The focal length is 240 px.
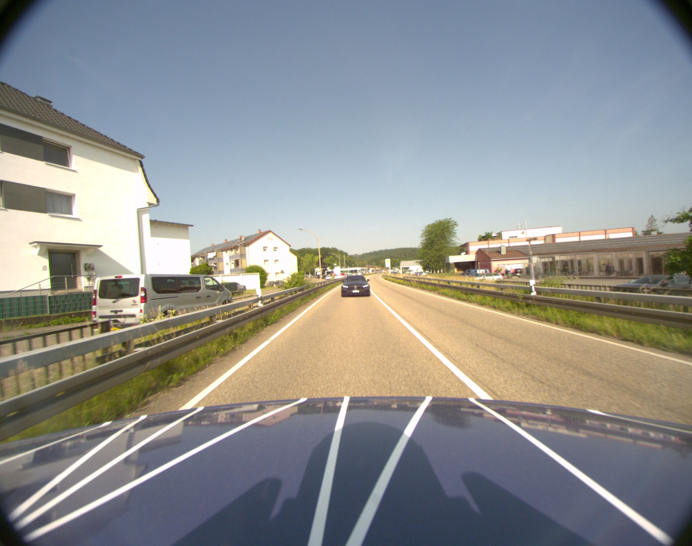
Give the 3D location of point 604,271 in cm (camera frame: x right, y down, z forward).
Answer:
(4087, -72, 3866)

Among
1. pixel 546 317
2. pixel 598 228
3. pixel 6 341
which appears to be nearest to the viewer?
pixel 546 317

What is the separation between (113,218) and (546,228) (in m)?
90.3

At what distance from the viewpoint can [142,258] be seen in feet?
55.6

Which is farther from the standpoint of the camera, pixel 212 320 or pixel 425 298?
pixel 425 298

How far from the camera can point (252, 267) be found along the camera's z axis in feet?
133

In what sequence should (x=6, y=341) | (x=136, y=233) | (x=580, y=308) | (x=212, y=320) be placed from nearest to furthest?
(x=212, y=320), (x=580, y=308), (x=6, y=341), (x=136, y=233)

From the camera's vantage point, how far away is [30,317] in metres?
9.97

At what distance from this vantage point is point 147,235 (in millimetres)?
17232

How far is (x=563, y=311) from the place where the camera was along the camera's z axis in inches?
267

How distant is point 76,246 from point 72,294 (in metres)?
2.74

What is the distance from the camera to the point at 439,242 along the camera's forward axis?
223 ft

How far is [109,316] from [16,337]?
527 cm

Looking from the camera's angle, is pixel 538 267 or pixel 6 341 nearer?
pixel 6 341

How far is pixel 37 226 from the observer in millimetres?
12643

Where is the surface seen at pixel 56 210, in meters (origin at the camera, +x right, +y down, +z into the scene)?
(-16.33, -3.64, 13.63)

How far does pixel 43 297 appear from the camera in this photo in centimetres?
1263

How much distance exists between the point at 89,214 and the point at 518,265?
173ft

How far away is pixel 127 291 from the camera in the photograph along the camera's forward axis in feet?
23.5

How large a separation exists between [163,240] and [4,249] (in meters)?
25.8

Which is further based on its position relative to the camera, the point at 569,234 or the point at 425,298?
the point at 569,234

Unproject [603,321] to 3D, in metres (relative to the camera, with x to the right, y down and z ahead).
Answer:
(6.31, 1.14, 5.99)

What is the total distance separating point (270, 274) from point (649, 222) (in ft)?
287
